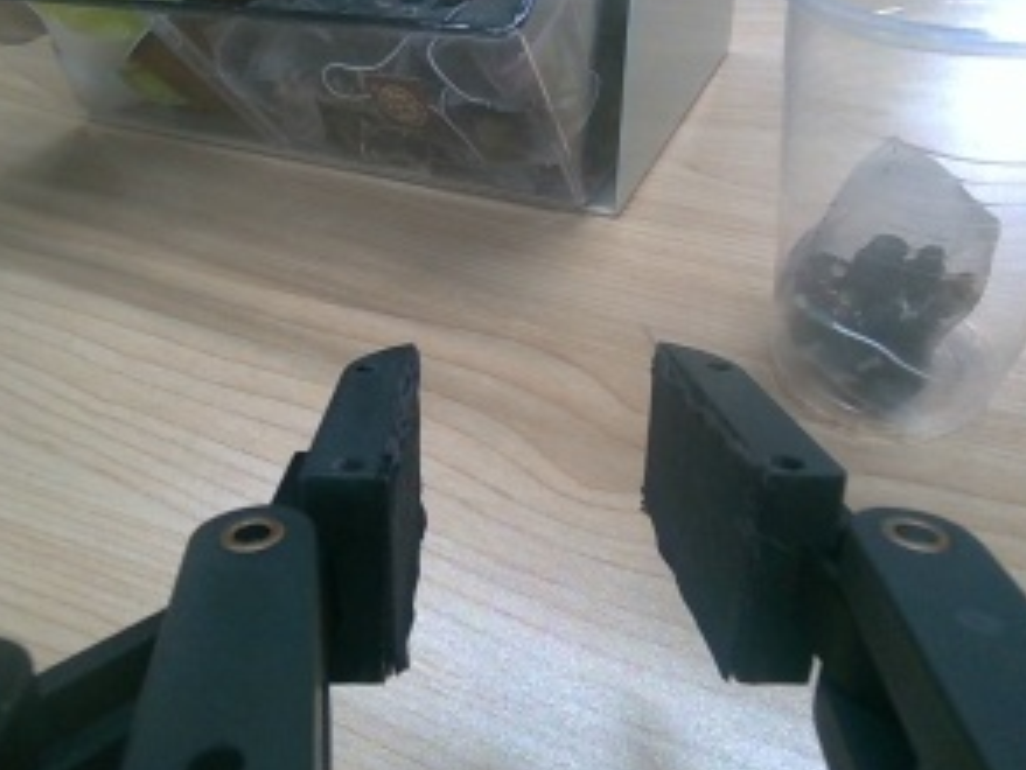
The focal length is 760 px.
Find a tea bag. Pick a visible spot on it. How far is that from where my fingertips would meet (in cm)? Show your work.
Where the fingertips would meet: at (531, 407), depth ≈ 11.2 cm
Tea bag: at (884, 281), depth ≈ 14.7 cm
Forward = object depth - fingertip depth = 14.7 - 11.2 = 3.5 cm
Right of the fingertips ≈ 7.1 cm
Down from the fingertips ≈ -2.2 cm
Distance = √(forward² + right² + down²) = √(3.5² + 7.1² + (-2.2)²) = 8.2 cm
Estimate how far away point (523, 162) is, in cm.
22.6
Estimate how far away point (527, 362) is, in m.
0.203
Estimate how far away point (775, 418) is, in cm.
8.3
